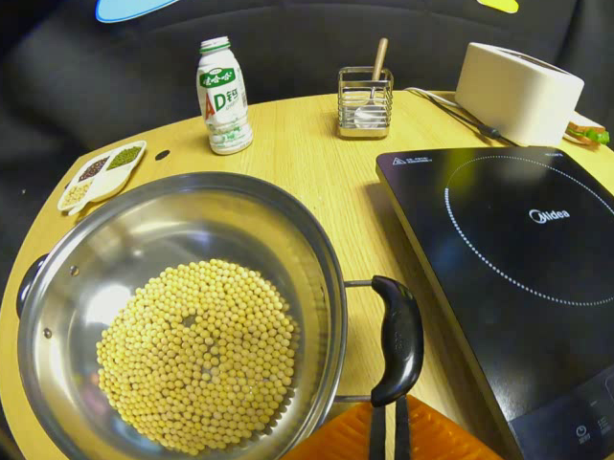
Camera-to-wooden table @ (309, 159) range?
A: 20.5cm
B: 40.8cm
B: 40.8cm
For this image, determine the depth of the cooktop @ (539, 273).
A: 16.7cm
B: 52.3cm
C: 24.5cm
D: 35.8cm
A: 16.7cm
closer one? the pot @ (176, 330) / the surface at (431, 436)
A: the pot @ (176, 330)
B: the surface at (431, 436)
B: the surface at (431, 436)
What's the distance from my viewpoint to the surface at (188, 424)?
A: 8.1cm
B: 1.9cm
C: 3.9cm
D: 16.7cm
D: 16.7cm
What's the depth of the surface at (522, 427) in this frame?
A: 5.0cm
B: 10.1cm
C: 2.4cm
B: 10.1cm
How far is the cooktop @ (539, 273) to the pot @ (176, 330)?
A: 18.6cm
B: 28.4cm
B: 28.4cm
I'd like the distance from the camera to the surface at (515, 188).
A: 11.4cm
B: 2.7cm
C: 23.2cm
D: 5.6cm
C: 23.2cm
